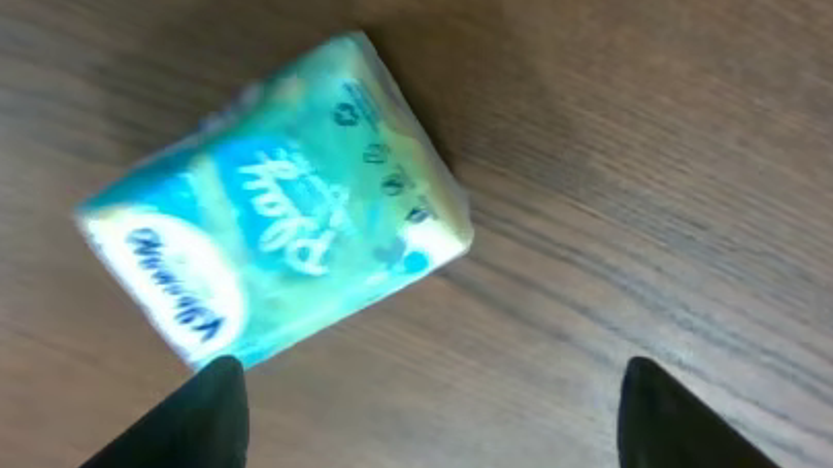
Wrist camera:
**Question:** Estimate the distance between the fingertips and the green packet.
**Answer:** 5.3 centimeters

